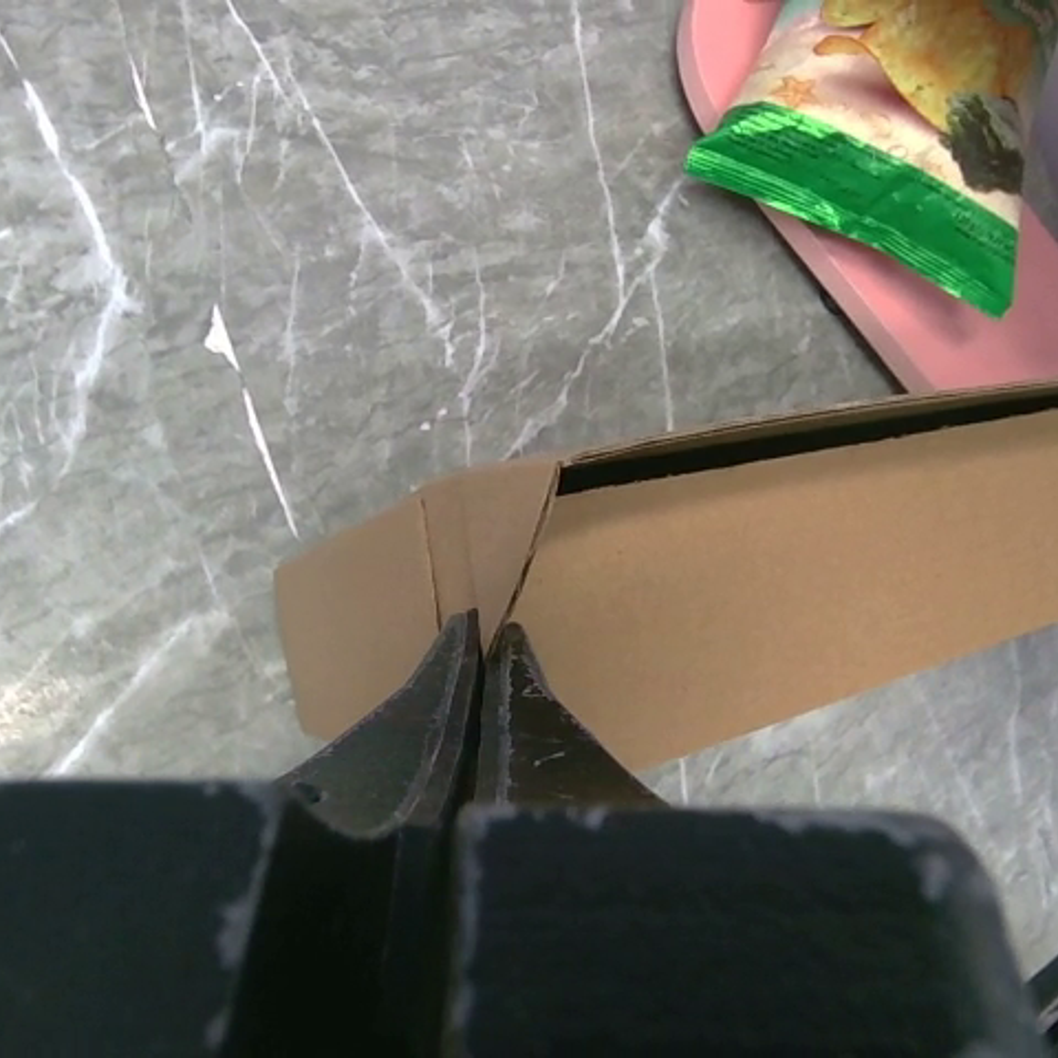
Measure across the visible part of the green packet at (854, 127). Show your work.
Real size ≈ 14.5 cm
Edge pixels: (734, 106), (1023, 157)
Size in pixels = sqrt((1023 - 734)^2 + (157 - 106)^2) = 293 px
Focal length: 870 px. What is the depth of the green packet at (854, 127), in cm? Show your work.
Distance from the camera = focal length * real size / size in pixels = 870 * 14.5 / 293 = 43.1 cm
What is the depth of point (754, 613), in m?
0.196
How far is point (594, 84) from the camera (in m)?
0.459
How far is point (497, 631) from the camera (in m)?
0.145
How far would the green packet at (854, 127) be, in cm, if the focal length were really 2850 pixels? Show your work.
Distance from the camera = focal length * real size / size in pixels = 2850 * 14.5 / 293 = 141.0 cm
